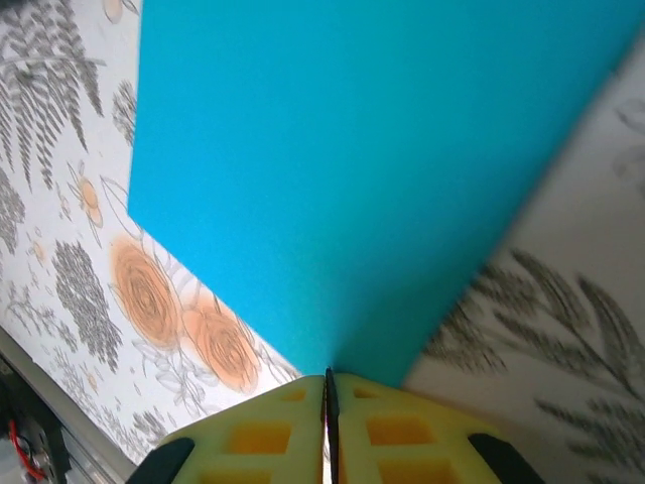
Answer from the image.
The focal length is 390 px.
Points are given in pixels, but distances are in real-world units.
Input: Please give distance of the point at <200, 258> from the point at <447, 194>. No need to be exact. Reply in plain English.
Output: I get 7 cm.
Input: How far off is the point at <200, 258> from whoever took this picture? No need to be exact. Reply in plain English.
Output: Maybe 11 cm.
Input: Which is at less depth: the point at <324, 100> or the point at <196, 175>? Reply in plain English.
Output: Closer: the point at <324, 100>
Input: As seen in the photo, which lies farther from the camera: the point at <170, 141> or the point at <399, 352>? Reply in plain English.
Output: My answer is the point at <170, 141>.
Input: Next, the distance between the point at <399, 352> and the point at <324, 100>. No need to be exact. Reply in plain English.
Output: 5 cm or so.
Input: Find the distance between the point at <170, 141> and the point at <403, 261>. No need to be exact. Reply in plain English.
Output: It comes to 7 cm.
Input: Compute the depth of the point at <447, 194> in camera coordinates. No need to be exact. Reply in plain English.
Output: I'd estimate 6 cm.
